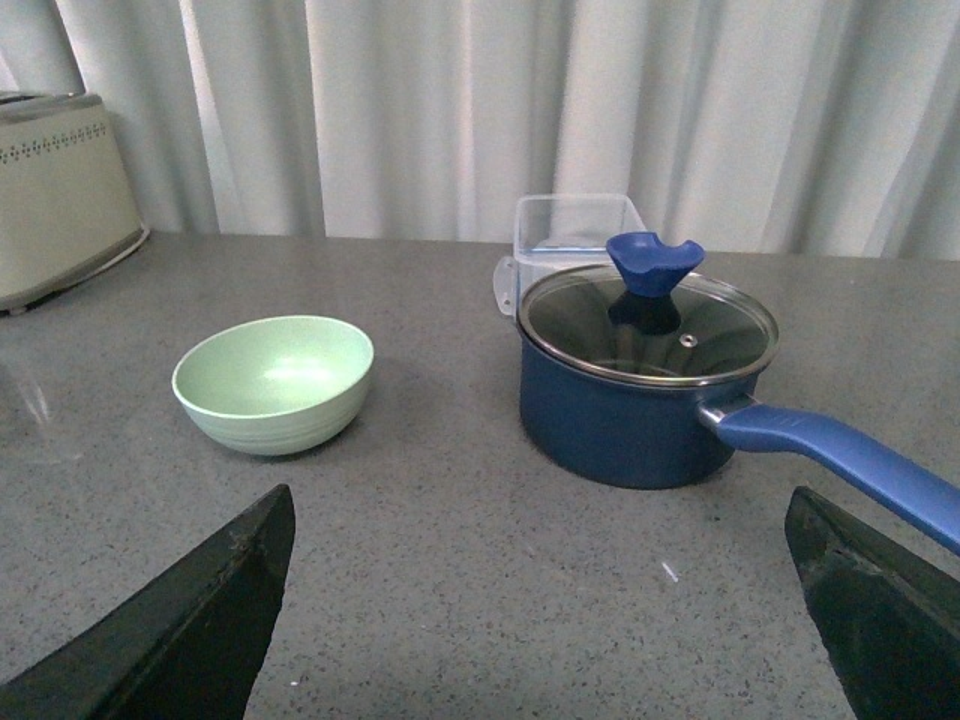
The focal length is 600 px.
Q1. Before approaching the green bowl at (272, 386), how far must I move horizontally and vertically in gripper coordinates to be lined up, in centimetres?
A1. In the gripper frame, pointing the fingers straight at the green bowl at (272, 386) calls for a shift of 17.0 centimetres to the left and 17.4 centimetres down.

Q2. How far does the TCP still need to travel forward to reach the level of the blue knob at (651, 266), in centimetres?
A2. Around 26.8 centimetres forward.

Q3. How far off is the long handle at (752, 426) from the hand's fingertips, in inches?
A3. The gap is 9.5 inches.

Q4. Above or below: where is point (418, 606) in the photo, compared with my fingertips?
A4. Point (418, 606) appears below the fingertips in the photo.

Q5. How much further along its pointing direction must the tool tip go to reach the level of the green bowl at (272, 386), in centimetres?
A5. 31.4 centimetres along the approach axis.

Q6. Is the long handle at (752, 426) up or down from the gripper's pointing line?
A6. In gripper coordinates, pointing straight at the long handle at (752, 426) requires the gripper to move down.

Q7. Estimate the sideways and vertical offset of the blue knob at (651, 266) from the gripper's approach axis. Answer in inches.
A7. The in-plane displacement from the gripper axis to the blue knob at (651, 266) amounts to 3.7 inches to the right and 2.3 inches down.

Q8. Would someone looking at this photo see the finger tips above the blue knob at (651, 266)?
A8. No.

